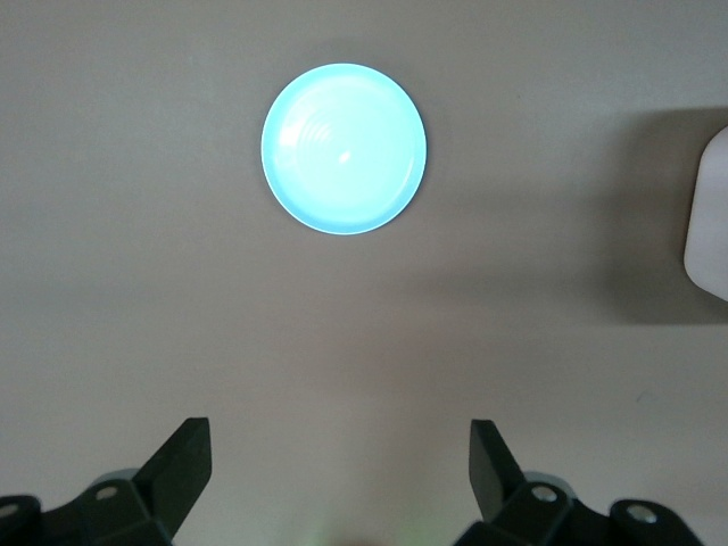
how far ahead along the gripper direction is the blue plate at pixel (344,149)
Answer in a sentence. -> Measured along the approach axis, the fingertips are short of the blue plate at pixel (344,149) by 14.2 in.
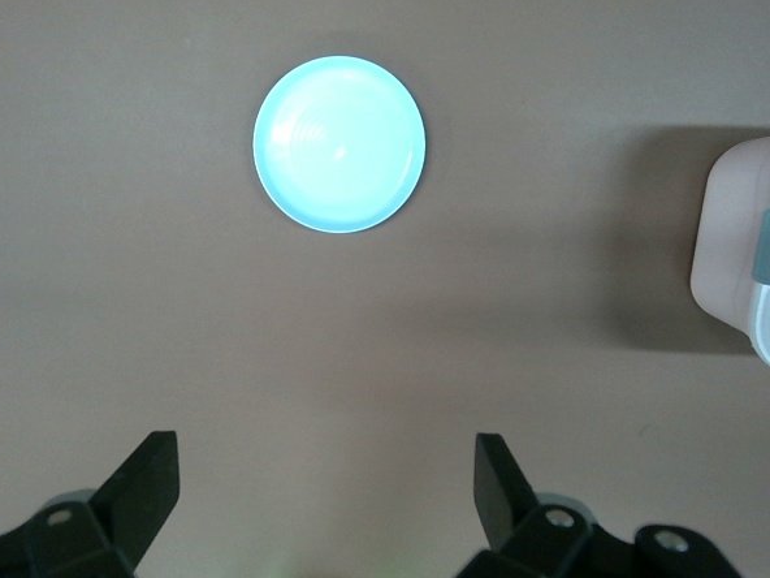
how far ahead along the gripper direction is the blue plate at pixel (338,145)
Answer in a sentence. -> Measured along the approach axis, the fingertips are short of the blue plate at pixel (338,145) by 16.1 in.
